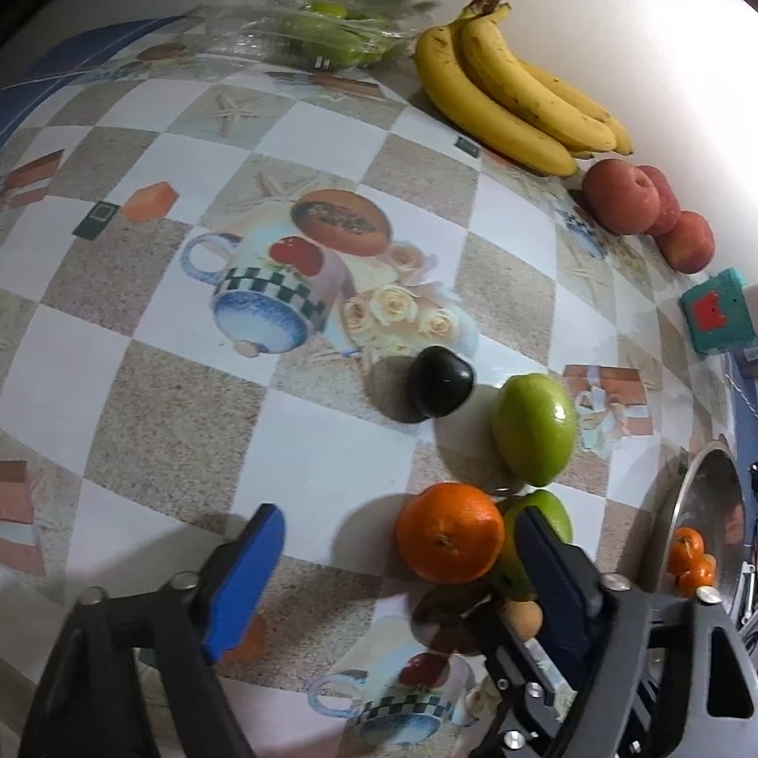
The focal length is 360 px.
Tell me the width of the tangerine @ (451, 530) in the real world. Measure in mm. No need to be exact. Number only.
Answer:
40
How far from the camera would you say the tangerine @ (451, 530) is? Measure in mm. No need to be exact. Number only.
Answer:
119
